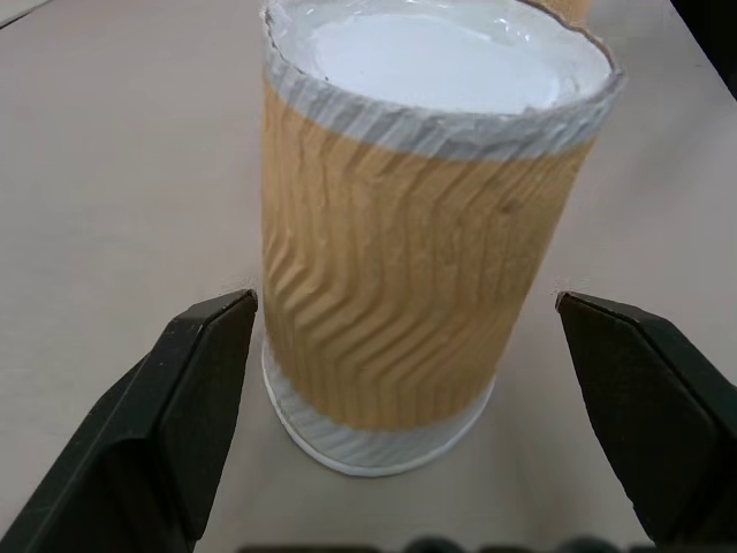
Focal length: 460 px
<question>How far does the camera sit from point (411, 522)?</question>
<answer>0.097 meters</answer>
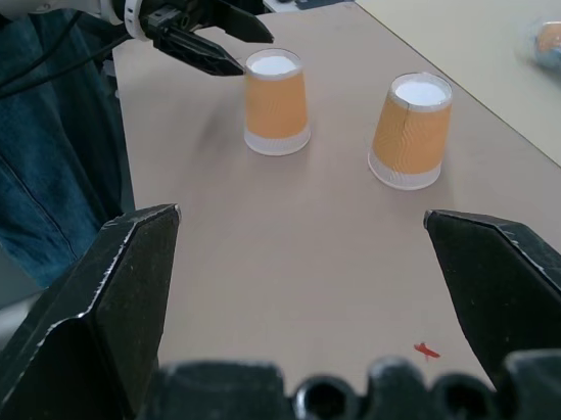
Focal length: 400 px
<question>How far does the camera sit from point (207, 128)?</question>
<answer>0.438 meters</answer>
